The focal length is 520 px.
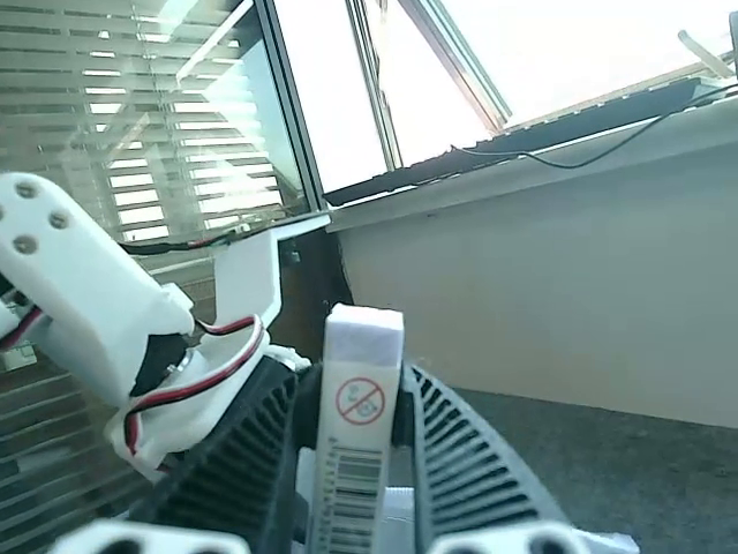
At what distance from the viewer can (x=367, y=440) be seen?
110 millimetres

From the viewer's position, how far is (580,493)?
41.2 centimetres

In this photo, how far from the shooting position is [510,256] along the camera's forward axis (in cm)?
55.7

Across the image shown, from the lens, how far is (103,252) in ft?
0.47

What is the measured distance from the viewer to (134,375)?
153 millimetres

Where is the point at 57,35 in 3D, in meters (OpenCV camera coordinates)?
(-0.391, -0.291, 0.623)

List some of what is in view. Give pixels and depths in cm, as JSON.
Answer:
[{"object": "small white block", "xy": [360, 417], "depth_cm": 10.9}]

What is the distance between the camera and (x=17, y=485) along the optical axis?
0.57 metres

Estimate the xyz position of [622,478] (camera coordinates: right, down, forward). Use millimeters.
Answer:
(191, 160, 416)

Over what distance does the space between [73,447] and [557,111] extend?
85.4cm

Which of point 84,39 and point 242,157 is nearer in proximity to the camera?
point 84,39

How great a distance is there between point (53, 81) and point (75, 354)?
2.005 ft

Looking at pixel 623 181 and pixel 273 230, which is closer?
pixel 273 230

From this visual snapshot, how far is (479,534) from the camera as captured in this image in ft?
0.25

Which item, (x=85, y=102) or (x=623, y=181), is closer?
(x=623, y=181)

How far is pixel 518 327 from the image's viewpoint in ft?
1.90

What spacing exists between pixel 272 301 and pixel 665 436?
0.41 metres

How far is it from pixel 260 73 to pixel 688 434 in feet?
2.29
